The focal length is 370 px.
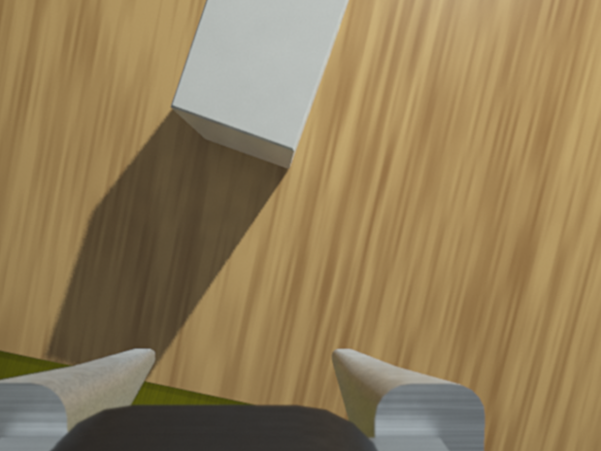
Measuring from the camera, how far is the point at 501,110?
195 mm

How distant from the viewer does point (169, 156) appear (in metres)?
0.185

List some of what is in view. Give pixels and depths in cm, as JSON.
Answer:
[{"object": "box", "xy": [258, 68], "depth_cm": 12.5}]

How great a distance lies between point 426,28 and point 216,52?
0.120m

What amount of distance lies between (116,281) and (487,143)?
0.674 ft

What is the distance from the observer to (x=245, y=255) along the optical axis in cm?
19.0

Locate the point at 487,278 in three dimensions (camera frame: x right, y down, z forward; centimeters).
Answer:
(9.7, 2.8, 19.9)

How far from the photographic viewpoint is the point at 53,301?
7.31 inches

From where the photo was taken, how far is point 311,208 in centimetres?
19.1

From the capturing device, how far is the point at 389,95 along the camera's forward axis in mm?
191

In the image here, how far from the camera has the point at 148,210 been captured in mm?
186

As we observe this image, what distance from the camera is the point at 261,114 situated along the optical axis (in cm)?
12.6

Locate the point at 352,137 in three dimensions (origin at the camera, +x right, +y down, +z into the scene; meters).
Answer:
(0.026, -0.045, 0.191)
